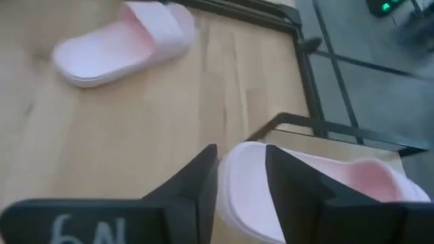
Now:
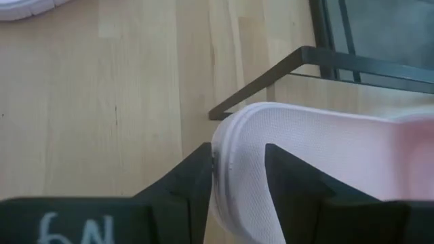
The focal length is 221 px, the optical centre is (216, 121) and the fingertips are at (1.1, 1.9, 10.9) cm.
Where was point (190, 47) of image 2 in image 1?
[207, 109]
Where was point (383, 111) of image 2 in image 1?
[348, 159]
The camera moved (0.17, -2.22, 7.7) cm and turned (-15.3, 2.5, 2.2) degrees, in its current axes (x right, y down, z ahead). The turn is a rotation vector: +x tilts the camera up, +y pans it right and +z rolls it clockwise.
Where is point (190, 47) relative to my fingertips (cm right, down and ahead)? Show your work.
Same point in image 1: (207, 109)
Lens distortion: small
Without the rotation = (207, 109) rotated by (15.3, -2.5, -2.2) degrees = (195, 48)
Disparity in x = 195 − 190 = 5 px, too small to triangulate
Estimated depth ≈ 29.7 cm
Right of the camera = (x − centre x) × depth ÷ focal length = (190 − 216) × 29.7 ÷ 221 = -3.5 cm
Down from the camera = (y − centre y) × depth ÷ focal length = (47 − 121) × 29.7 ÷ 221 = -9.9 cm
From the fingertips = (right, down, depth) − fingertips = (-3.5, -9.9, 29.7) − (1.1, 1.9, 10.9) = (-4.6, -11.8, 18.8) cm
If I closed now, would that point be between the fingertips? no
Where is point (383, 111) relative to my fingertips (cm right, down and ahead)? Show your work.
Same point in image 1: (348, 159)
Lens distortion: small
Without the rotation = (348, 159) rotated by (15.3, -2.5, -2.2) degrees = (335, 95)
Disparity in x = 335 − 383 = -48 px
Pixels from centre = 335 − 216 = 119 px
Depth = (focal length × move right − pixels from centre × move ahead) ÷ disparity = (221 × 0.17 − 119 × 7.7) ÷ (-48) = (37.57 − 916.3) ÷ (-48) = -878.73 ÷ (-48) = 18.3 cm
Right of the camera ≈ 14.0 cm
Down from the camera ≈ -0.8 cm
From the fingertips = (right, down, depth) − fingertips = (14.0, -0.8, 18.3) − (1.1, 1.9, 10.9) = (12.9, -2.7, 7.4) cm
If I closed now, would that point be between the fingertips? no
